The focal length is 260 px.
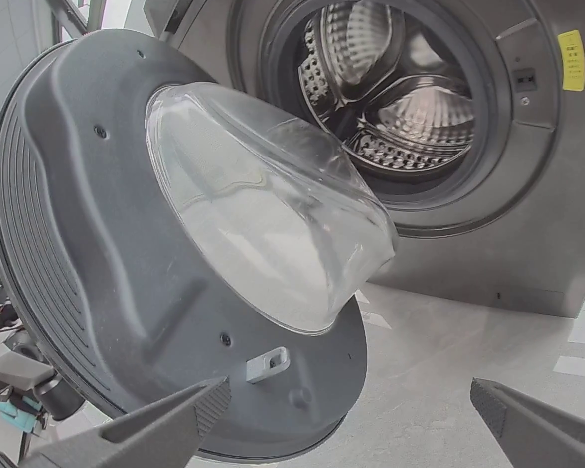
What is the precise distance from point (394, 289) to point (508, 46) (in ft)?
1.970

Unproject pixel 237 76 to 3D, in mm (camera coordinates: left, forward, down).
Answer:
(97, 393, -256)

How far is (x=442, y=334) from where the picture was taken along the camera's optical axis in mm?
482

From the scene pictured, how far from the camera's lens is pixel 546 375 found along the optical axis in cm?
28.2

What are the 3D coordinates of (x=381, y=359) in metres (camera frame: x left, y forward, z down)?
(-0.198, 0.535, 0.292)

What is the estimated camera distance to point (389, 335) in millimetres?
568

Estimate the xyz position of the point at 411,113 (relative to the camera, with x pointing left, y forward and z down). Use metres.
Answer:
(-0.261, 0.526, -0.283)

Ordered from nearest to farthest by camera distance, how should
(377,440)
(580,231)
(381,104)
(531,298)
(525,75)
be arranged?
(525,75) → (580,231) → (531,298) → (377,440) → (381,104)

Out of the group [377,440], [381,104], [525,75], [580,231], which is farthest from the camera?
[381,104]

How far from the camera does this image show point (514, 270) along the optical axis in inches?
12.82

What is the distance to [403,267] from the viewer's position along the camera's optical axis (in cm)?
53.1

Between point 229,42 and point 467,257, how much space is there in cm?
51.7

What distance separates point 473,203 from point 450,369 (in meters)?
0.348

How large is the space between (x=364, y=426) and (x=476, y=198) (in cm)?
49.5

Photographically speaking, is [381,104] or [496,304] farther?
[381,104]

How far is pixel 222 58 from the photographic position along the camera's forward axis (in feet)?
1.227

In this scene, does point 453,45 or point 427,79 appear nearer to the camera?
point 453,45

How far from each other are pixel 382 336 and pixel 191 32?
72.9cm

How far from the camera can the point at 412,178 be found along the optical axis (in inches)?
15.80

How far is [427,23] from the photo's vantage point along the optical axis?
184 millimetres

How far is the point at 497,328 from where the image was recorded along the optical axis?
407 mm

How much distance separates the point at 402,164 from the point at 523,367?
17.81 inches
